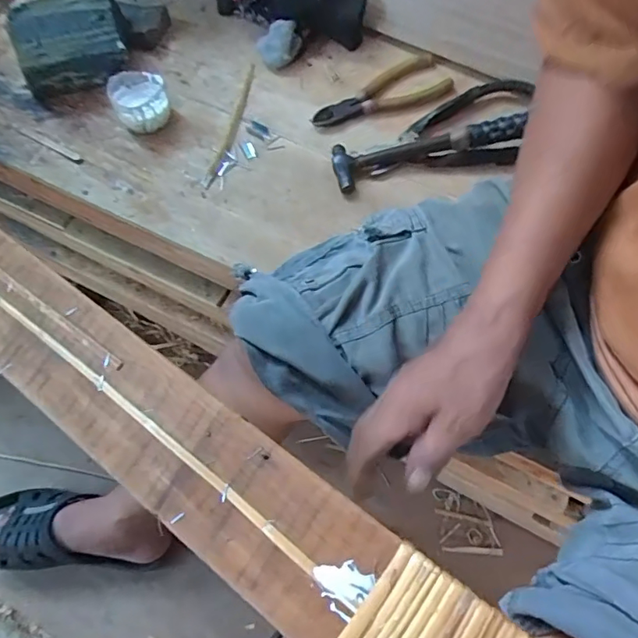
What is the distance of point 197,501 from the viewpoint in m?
0.300

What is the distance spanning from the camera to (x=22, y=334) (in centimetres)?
36.0

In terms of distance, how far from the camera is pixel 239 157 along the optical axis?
0.544 meters

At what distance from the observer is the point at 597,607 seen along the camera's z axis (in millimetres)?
304

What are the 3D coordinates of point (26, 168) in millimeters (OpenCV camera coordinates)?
(-313, -161, 540)

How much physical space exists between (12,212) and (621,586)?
716 mm

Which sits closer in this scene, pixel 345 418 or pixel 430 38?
pixel 345 418

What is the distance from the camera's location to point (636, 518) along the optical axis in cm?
32.9

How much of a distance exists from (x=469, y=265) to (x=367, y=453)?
160mm

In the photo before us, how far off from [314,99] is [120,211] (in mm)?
246

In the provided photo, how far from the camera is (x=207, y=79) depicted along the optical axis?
1.900 ft

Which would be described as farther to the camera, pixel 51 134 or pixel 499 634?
pixel 51 134

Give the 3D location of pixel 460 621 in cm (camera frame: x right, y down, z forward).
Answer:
(7.2, 15.3, 25.6)

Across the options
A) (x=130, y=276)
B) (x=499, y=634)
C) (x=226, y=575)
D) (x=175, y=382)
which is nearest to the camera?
(x=499, y=634)

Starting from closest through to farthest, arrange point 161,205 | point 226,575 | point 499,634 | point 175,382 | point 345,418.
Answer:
point 499,634, point 226,575, point 175,382, point 345,418, point 161,205

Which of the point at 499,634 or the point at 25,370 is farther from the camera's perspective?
the point at 25,370

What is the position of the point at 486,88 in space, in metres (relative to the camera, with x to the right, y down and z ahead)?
(0.191, -0.263, 0.576)

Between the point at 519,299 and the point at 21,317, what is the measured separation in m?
0.340

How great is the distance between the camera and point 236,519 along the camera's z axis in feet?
0.962

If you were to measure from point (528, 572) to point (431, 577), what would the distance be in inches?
20.27

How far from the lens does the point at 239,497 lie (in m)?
0.297

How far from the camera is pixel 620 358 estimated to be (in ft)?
1.101

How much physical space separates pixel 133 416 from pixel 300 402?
0.125 metres
